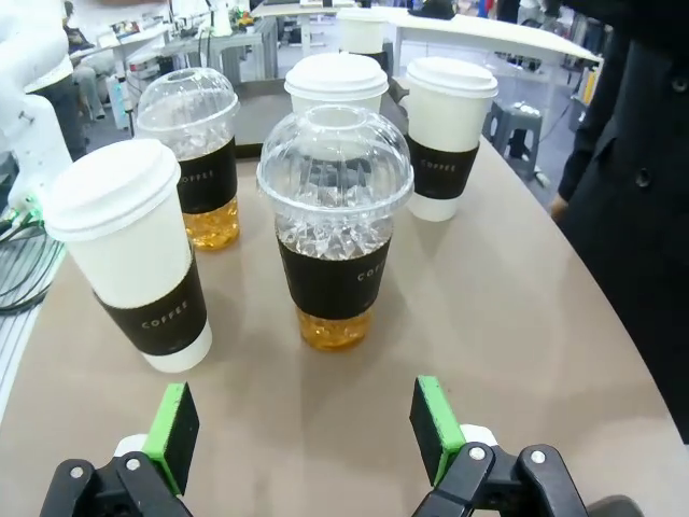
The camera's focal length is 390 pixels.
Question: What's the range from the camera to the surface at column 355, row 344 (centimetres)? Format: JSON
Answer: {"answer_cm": 30.9}

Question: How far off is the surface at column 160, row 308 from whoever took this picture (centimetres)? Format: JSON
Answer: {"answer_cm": 22.9}

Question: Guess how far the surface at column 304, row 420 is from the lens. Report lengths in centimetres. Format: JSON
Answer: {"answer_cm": 26.2}

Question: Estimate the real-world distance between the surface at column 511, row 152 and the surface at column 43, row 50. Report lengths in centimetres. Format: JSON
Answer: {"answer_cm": 243.6}

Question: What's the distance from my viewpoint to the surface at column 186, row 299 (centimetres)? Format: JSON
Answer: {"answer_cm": 24.7}

